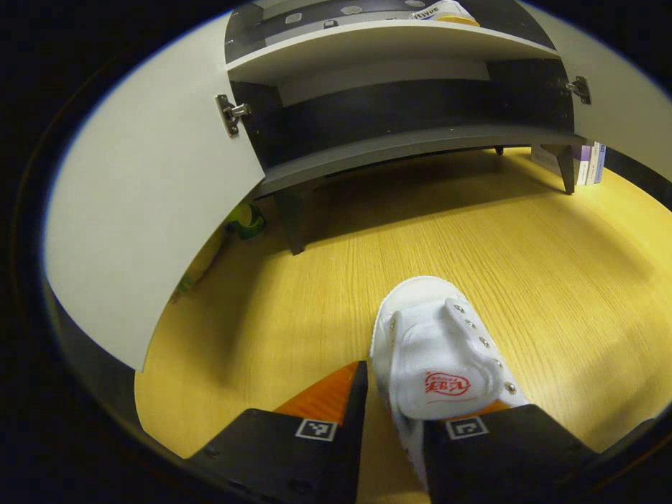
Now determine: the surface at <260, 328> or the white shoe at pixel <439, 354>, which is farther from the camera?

surface at <260, 328>

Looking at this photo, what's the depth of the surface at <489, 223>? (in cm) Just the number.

24.1

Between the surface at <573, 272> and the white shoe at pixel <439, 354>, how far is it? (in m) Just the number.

0.186

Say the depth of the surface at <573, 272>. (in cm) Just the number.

13.7

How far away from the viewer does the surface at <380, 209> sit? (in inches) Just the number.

13.7

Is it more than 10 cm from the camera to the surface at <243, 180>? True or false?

True

